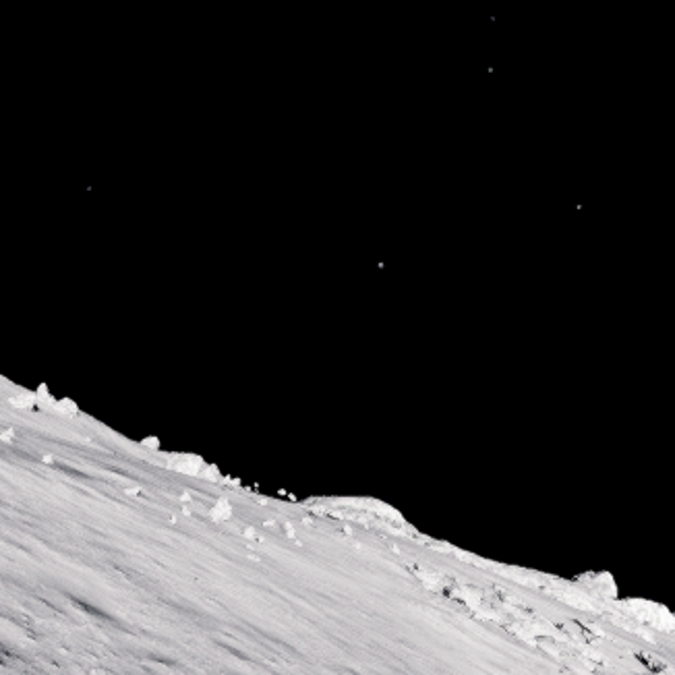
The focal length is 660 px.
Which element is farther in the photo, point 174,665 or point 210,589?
point 210,589

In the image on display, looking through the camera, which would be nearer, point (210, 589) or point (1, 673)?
point (1, 673)

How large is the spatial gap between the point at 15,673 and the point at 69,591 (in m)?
2.99

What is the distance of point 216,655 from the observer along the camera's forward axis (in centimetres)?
880

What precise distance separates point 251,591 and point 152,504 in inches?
214

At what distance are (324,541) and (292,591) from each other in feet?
28.6

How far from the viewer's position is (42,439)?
68.9 ft

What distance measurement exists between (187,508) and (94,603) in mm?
11281

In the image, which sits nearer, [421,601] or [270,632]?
[270,632]

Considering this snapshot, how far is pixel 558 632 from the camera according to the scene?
25376mm

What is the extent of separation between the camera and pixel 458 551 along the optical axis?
130 feet

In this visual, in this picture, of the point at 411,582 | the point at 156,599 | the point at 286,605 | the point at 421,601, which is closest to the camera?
the point at 156,599

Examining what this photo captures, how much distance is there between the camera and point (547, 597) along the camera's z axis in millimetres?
36110

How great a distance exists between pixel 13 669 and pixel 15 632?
2.72ft

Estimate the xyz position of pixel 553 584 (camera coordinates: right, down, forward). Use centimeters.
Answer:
(1182, 1406, 3941)

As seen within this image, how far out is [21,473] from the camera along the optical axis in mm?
14163

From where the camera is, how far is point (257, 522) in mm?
22046

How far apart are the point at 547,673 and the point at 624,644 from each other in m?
12.5

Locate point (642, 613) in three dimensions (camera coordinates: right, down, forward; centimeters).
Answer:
(1966, 1837, 4694)

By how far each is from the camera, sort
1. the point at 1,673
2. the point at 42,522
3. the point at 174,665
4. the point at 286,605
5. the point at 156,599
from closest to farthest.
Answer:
the point at 1,673 < the point at 174,665 < the point at 156,599 < the point at 42,522 < the point at 286,605

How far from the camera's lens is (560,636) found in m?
25.1

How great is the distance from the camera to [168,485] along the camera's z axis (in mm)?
21924

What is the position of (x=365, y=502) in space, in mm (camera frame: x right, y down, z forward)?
(1366, 9973, 40327)
